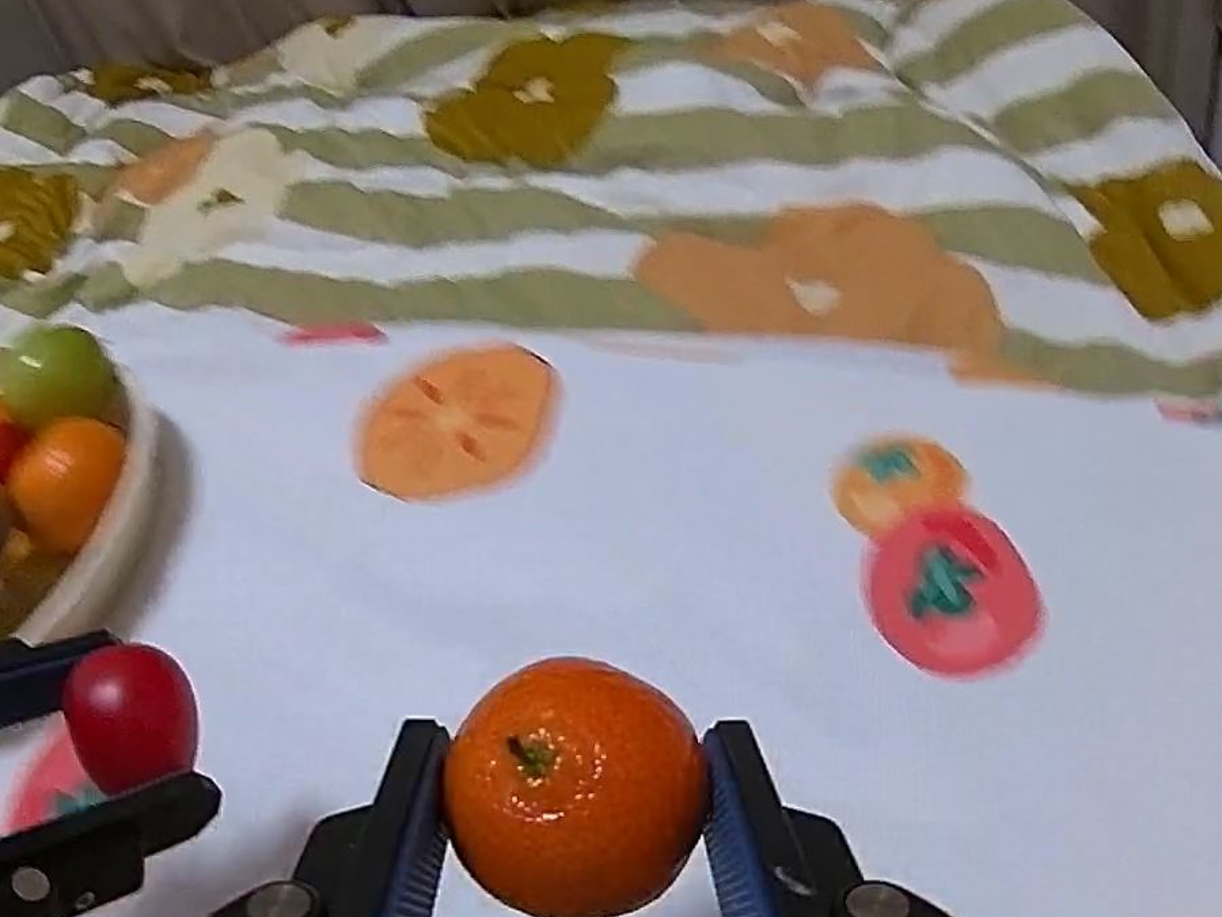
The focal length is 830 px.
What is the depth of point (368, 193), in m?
0.81
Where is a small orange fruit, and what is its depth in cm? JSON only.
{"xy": [576, 780], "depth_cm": 10.1}
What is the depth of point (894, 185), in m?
0.63
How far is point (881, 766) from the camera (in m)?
0.21
